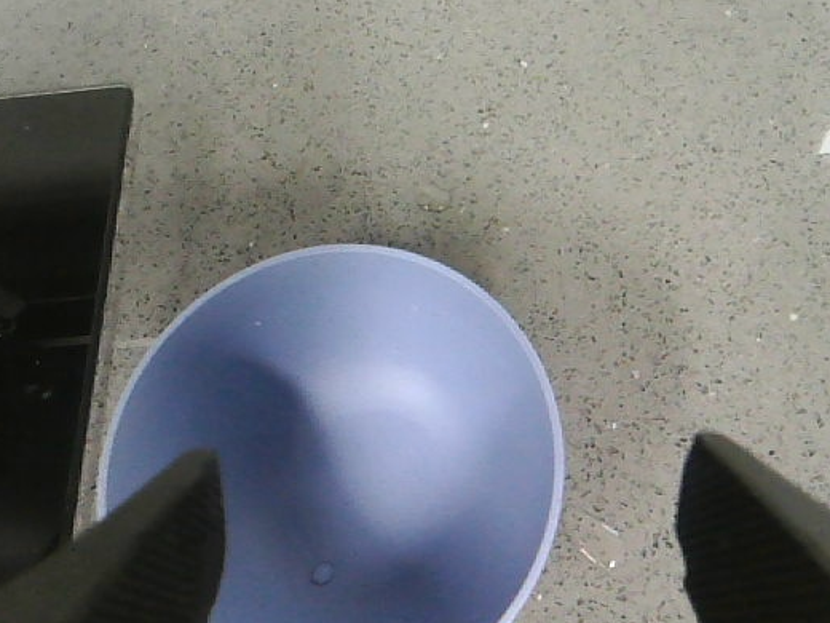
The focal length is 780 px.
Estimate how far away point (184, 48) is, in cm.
42.2
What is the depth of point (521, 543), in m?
0.249
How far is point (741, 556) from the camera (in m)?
0.096
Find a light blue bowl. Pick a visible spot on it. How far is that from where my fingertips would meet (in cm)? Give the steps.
Where the fingertips would meet: pixel (460, 499), depth ≈ 11.7 cm
Light blue bowl: pixel (374, 406), depth ≈ 31.8 cm
Forward = object depth − fingertip depth = 31.8 − 11.7 = 20.1 cm
Right of the fingertips ≈ -3.4 cm
Down from the fingertips ≈ 1.7 cm
Total distance = √(forward² + right² + down²) = √(20.1² + (-3.4)² + 1.7²) = 20.5 cm
